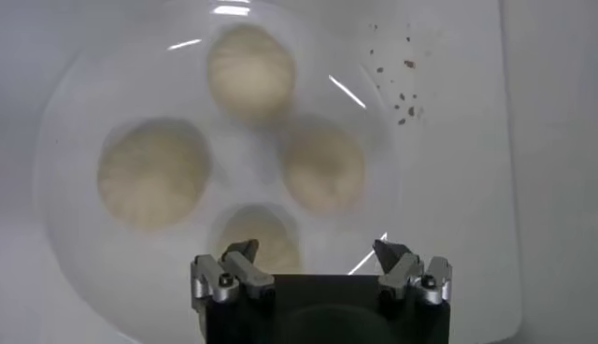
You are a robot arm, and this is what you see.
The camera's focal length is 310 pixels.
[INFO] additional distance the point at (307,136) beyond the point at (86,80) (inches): 2.7
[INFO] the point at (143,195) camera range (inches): 10.4
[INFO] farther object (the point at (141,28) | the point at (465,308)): point at (465,308)
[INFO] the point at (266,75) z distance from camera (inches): 11.7
